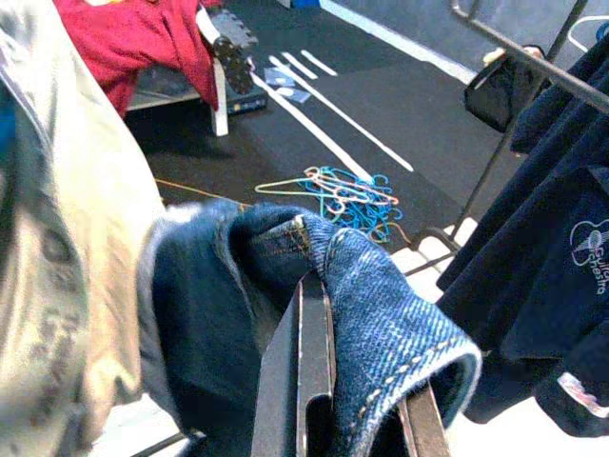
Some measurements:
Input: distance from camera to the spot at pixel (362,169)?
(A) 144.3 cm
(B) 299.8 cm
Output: A
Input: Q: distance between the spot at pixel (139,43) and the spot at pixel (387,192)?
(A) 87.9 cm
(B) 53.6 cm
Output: A
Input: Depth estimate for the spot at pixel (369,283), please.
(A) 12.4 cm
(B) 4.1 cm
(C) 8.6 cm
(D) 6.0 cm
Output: C
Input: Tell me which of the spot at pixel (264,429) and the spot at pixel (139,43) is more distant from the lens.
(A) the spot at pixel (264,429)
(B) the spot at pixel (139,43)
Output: B
